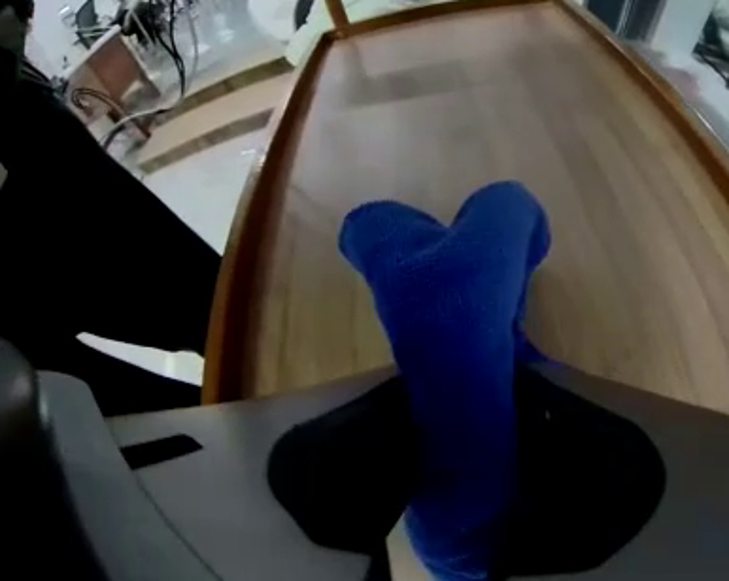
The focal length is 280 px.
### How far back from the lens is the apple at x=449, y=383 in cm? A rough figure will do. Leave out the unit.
not visible

